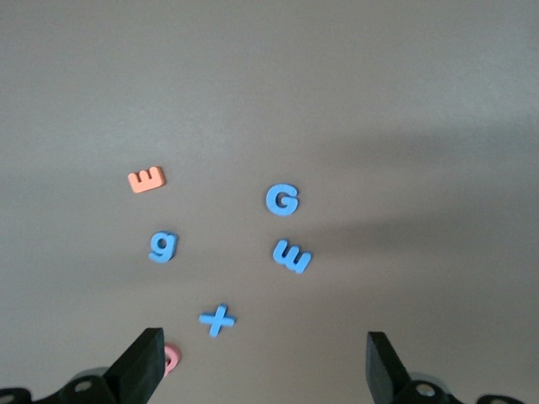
### Suppose the pink letter at <172, 359> gets flicked horizontally so it crosses the whole picture before leaving. Does it go right or left?
Right.

### Which side should I shove the pink letter at <172, 359> from, right or left, so it slides out of the frame across the more distant side edge?
Left.

